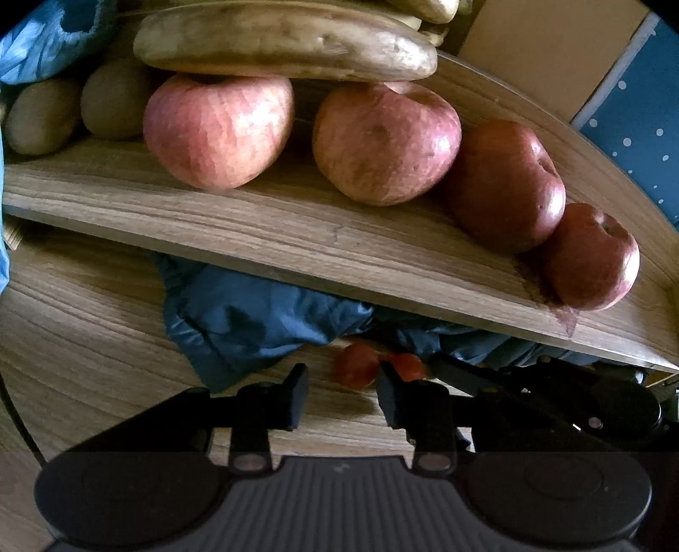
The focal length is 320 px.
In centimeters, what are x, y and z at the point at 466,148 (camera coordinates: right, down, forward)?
(5.9, -6.9, 13.0)

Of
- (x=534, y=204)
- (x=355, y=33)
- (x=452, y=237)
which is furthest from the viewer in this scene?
(x=452, y=237)

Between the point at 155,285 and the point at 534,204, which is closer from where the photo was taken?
the point at 534,204

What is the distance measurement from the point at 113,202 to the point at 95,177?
2.7 cm

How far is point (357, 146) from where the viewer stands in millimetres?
112

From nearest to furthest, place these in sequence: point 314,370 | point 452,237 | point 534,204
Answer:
1. point 534,204
2. point 452,237
3. point 314,370

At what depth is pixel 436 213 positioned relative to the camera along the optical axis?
0.518ft

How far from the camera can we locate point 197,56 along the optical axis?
71 millimetres

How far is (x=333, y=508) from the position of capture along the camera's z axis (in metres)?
0.05

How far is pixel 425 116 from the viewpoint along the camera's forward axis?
0.10 m

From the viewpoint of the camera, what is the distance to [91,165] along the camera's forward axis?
11.9 cm

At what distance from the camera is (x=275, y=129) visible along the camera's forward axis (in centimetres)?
10.8

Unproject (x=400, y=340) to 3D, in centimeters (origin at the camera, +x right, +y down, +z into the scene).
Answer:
(3.3, 2.7, 17.7)

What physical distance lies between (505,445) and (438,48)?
18.4cm

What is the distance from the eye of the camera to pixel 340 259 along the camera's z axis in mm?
132

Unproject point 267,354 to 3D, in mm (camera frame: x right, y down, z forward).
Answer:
(-38, 31, 155)

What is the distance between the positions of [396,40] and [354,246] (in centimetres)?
8.6

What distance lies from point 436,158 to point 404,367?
11.0cm

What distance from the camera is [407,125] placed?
10.5 cm

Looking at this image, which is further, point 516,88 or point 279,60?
point 516,88

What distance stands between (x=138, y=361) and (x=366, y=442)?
137 mm

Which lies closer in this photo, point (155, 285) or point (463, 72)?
point (463, 72)

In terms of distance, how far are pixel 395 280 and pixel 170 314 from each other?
0.380 ft
